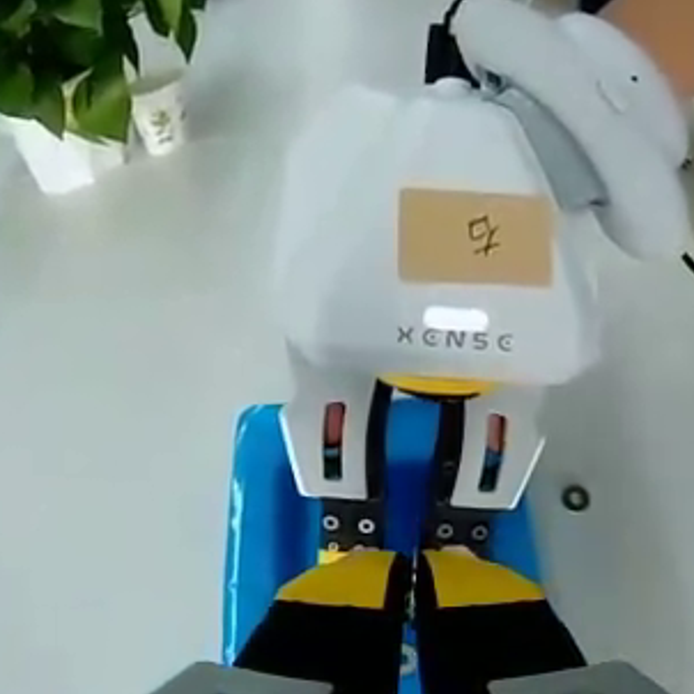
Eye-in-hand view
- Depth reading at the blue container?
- Roughly 21.7cm.
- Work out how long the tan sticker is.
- Best guess, 2.5cm.
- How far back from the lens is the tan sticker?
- It's 7.4cm away.
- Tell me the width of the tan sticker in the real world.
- I'd say 1.4cm.
